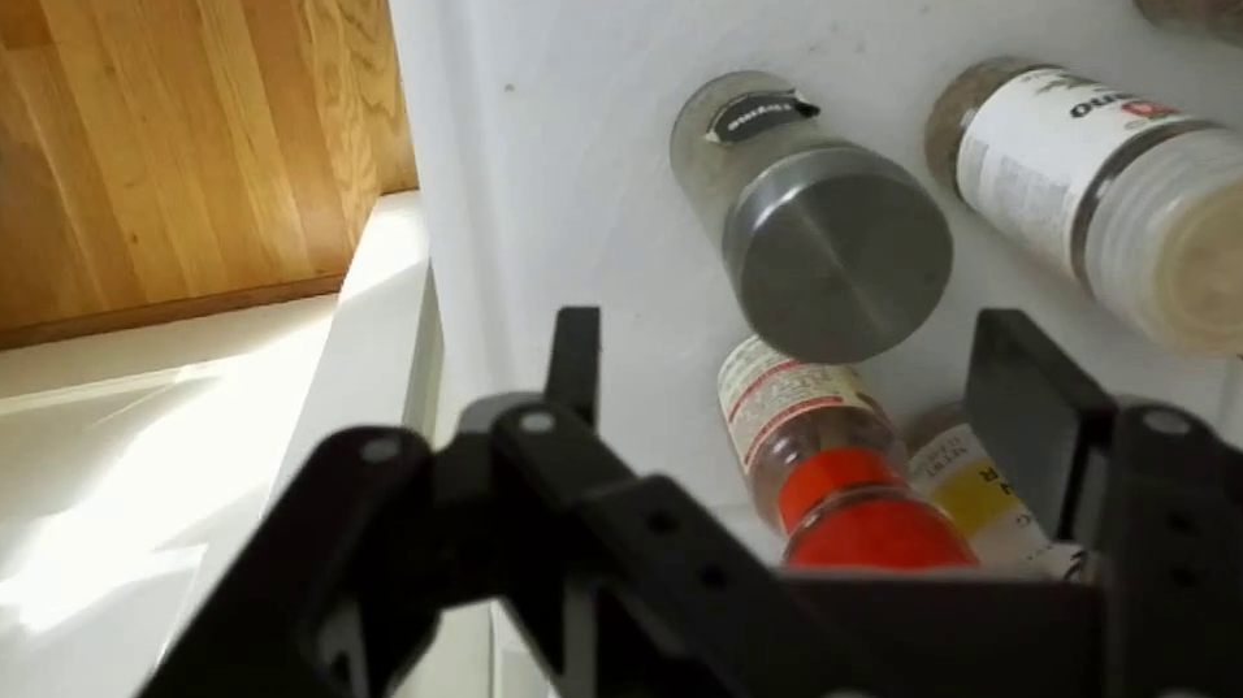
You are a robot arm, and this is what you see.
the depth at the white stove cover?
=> The camera is separated from the white stove cover by 0.277 m.
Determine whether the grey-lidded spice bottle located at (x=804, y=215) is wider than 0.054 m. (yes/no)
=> No.
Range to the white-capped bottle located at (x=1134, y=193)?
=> Judging by eye, the white-capped bottle located at (x=1134, y=193) is 0.196 m from the camera.
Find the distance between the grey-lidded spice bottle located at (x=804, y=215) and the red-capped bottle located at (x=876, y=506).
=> Going straight from the grey-lidded spice bottle located at (x=804, y=215) to the red-capped bottle located at (x=876, y=506) covers 0.079 m.
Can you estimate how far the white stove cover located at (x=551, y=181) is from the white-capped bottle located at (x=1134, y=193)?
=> The white stove cover lies at a distance from the white-capped bottle located at (x=1134, y=193) of about 0.149 m.
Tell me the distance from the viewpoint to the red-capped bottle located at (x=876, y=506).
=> In camera coordinates, the red-capped bottle located at (x=876, y=506) has a depth of 0.225 m.
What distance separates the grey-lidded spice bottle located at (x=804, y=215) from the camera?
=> The grey-lidded spice bottle located at (x=804, y=215) lies at roughly 0.191 m from the camera.
